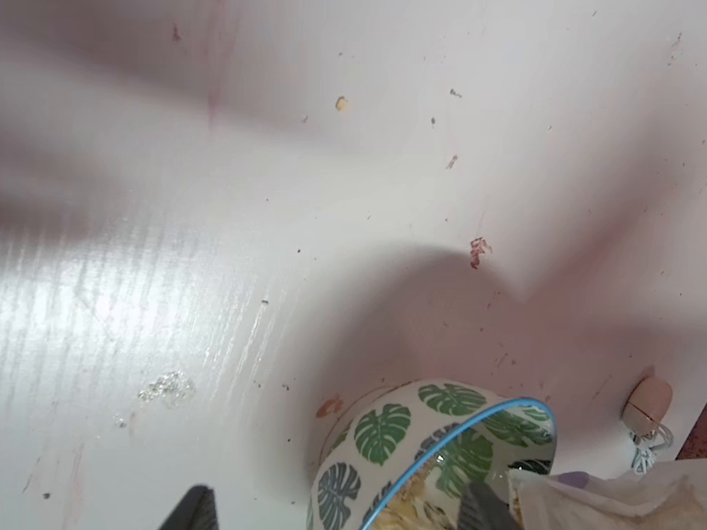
Q1. Am I to the right of the breakfast bowl seen at (x=370, y=461), meaning I should slide left? (Y/N)
A1. N

Q2. How far ahead, along the approach direction, is the breakfast bowl seen at (x=370, y=461) from the gripper fingers in inches?
A2. 1.9 inches

